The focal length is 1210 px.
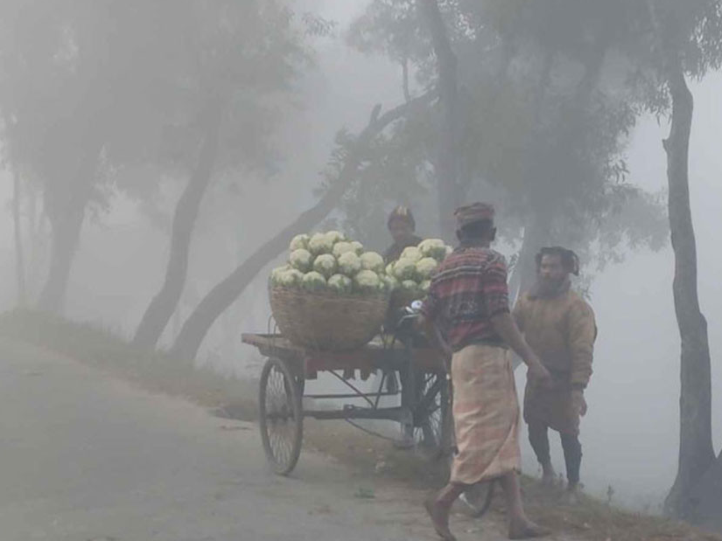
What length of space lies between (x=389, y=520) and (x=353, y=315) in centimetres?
137

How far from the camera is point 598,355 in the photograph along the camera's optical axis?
260ft

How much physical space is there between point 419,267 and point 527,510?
180cm

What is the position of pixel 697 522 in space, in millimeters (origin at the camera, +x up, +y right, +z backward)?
(-2940, 3928, -14217)

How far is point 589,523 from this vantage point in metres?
7.26

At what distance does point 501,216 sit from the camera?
23540mm

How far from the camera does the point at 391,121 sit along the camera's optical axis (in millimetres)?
24721

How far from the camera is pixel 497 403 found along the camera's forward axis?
6.69m

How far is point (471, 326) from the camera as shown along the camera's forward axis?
265 inches

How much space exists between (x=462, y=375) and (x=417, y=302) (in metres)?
1.07

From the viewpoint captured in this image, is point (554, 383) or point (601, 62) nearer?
point (554, 383)

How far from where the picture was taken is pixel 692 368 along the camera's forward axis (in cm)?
1543

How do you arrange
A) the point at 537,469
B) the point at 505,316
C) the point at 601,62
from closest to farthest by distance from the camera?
1. the point at 505,316
2. the point at 537,469
3. the point at 601,62

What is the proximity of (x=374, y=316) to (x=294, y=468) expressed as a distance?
178cm

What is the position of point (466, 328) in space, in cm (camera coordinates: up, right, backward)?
(-32, 59, -676)

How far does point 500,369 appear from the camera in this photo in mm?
6740

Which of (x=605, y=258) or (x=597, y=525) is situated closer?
(x=597, y=525)

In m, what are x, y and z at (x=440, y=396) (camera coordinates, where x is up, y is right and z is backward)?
(-0.90, 0.57, -8.60)

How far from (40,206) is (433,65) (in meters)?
35.0

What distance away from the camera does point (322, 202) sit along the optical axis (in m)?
24.0

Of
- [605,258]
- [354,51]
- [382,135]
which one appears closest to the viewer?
[382,135]

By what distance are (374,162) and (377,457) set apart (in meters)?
13.4

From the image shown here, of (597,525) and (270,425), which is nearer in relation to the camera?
(597,525)
